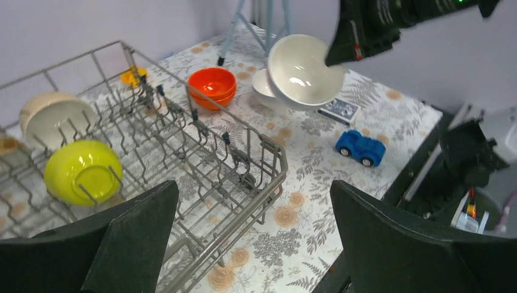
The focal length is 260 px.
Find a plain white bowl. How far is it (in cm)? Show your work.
Pixel: (263, 93)
Opposite edges: (255, 73), (273, 109)
Size in pixels = √((273 − 255)² + (109 − 73)²) = 40 px
Real size ≈ 9.9 cm
Distance from the camera = focal length × real size ÷ size in pixels = 260 × 9.9 ÷ 40 = 64.3 cm
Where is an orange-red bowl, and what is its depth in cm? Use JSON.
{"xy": [212, 79], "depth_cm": 64.4}
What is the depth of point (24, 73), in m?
0.560
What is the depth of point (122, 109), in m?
0.638
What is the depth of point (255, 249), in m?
0.431
